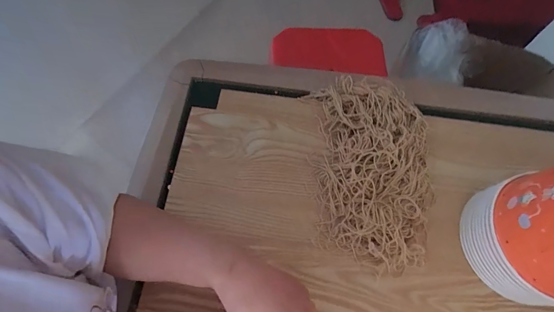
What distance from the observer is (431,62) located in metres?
0.863

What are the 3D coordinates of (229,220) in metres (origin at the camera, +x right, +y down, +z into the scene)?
(-0.069, 0.094, 0.476)

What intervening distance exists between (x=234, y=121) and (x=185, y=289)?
26.2cm

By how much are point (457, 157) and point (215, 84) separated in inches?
16.79

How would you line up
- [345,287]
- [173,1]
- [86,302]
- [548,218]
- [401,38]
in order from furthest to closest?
[401,38]
[173,1]
[345,287]
[548,218]
[86,302]

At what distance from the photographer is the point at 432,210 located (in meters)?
0.488

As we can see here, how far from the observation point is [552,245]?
33.5 centimetres

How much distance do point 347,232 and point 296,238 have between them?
7.3 cm

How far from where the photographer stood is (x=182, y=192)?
1.625ft

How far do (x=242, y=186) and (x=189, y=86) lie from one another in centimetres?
22.7

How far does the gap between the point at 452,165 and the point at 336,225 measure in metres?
0.218

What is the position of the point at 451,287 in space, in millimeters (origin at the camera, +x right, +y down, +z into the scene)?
(241, 182, 451)

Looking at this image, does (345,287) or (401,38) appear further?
(401,38)

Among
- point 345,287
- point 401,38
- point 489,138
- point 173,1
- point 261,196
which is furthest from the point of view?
point 401,38

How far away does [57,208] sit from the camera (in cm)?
25.6

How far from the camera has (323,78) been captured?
0.597 m

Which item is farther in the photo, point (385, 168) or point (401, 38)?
point (401, 38)

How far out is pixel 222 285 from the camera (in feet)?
0.904

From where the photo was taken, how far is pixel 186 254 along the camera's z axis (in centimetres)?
29.8

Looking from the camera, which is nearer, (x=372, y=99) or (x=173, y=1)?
(x=372, y=99)

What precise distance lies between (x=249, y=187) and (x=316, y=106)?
0.584 ft

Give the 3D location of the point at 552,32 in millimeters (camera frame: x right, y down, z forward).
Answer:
(799, -358, 943)

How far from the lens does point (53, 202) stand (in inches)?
9.92
